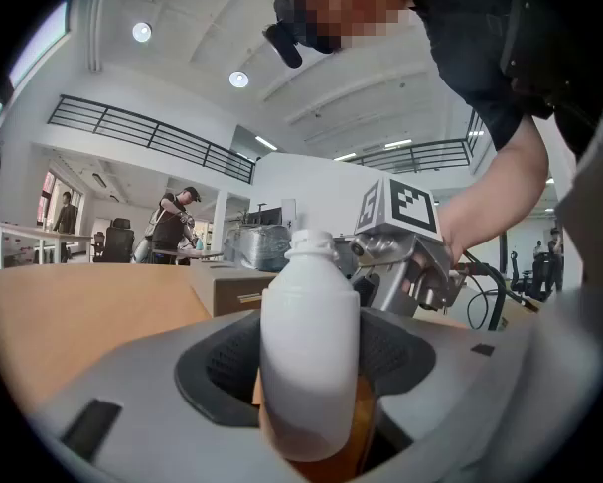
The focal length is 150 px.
The distance from the camera to the point at <304, 112> comes out to 590 centimetres.
The camera is separated from the point at <292, 204> by 359 centimetres.
Between the point at <257, 203> and the point at <365, 146>, the one closer to the camera is the point at <257, 203>.
The point at <318, 148> sits 857 centimetres from the camera.
The camera sees the point at <219, 217> at a depth of 506 centimetres.
The estimated depth of the point at <362, 123> from the camera is 611 centimetres.
The direct distance between the point at <365, 146> and the point at <292, 204> works out to 723 centimetres.
